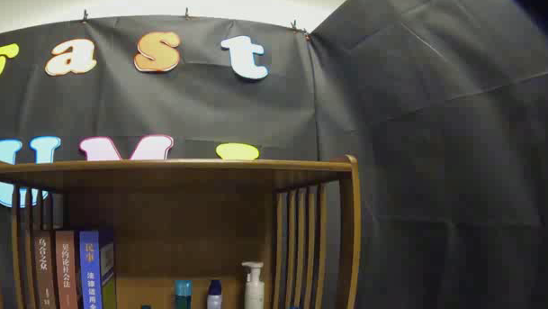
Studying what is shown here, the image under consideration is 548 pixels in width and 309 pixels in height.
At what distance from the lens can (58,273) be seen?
0.38 meters

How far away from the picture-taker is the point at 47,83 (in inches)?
41.81

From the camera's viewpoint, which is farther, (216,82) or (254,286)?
(216,82)

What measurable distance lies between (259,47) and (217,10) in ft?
1.15

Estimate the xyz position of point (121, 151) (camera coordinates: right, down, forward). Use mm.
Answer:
(-603, -30, 1072)

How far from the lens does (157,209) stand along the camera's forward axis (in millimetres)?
659

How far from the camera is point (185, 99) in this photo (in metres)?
1.20

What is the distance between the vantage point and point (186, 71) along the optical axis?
124.1cm

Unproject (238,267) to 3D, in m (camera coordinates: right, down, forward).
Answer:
(-0.080, 0.320, 0.686)

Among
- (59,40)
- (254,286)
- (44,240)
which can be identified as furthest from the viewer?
(59,40)

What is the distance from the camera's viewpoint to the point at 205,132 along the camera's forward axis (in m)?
1.17

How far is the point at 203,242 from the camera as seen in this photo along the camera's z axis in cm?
67.5

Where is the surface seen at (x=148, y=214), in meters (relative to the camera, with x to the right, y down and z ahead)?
(-0.299, 0.164, 0.649)

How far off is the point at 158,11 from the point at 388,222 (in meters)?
1.51

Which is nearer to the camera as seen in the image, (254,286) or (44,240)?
(44,240)

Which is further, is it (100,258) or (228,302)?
(228,302)

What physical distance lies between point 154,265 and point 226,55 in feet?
3.62

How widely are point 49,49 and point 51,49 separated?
1.7 cm

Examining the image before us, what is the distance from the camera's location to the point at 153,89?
1174 mm

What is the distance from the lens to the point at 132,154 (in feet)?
3.53

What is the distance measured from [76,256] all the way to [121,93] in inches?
36.64

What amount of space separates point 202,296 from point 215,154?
0.66m

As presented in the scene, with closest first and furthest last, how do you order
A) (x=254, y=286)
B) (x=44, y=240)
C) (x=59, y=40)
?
(x=44, y=240) < (x=254, y=286) < (x=59, y=40)
